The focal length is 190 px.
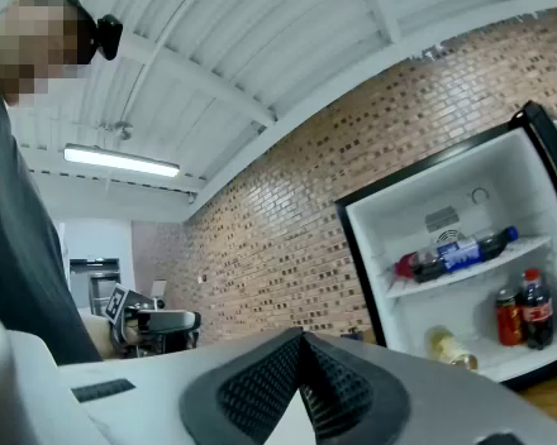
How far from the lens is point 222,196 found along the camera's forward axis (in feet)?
8.411

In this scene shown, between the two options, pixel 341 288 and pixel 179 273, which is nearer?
pixel 341 288

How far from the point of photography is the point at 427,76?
40.85 inches

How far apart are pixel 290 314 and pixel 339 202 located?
159.9 cm

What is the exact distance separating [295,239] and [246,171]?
1.099 m

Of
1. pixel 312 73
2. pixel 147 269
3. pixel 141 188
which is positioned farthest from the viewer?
pixel 147 269

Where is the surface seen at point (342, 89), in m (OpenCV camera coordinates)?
(0.557, -1.255, 1.526)

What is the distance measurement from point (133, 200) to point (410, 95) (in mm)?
3509

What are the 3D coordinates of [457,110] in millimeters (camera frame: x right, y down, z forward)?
(1225, -832, 905)

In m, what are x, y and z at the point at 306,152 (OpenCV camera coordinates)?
(0.257, -0.662, 1.731)

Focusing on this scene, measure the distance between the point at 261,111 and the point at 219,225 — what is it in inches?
59.09

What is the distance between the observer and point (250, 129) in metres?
2.270

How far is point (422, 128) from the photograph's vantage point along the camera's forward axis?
1.080 m

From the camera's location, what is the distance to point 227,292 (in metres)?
2.374

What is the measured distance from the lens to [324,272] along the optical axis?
4.960ft

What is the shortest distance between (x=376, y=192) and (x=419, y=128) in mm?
1265

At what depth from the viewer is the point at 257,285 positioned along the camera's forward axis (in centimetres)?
202.4

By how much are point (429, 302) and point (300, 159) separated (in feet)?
5.275

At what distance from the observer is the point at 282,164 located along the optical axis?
191.5 centimetres

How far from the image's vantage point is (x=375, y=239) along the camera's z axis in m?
0.442

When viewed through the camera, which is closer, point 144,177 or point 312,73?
point 312,73

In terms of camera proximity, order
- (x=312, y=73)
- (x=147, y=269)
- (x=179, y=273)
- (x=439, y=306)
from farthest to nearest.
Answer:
(x=147, y=269) → (x=179, y=273) → (x=312, y=73) → (x=439, y=306)

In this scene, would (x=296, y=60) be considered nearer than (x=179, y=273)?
Yes
